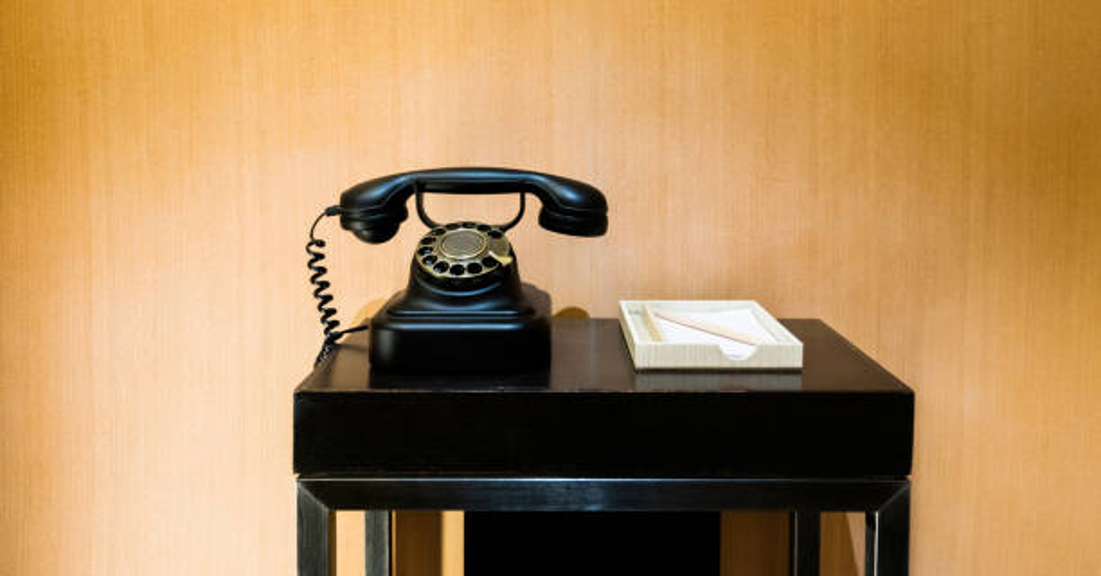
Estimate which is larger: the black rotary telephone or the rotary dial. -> black rotary telephone
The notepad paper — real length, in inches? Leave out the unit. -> 4.0
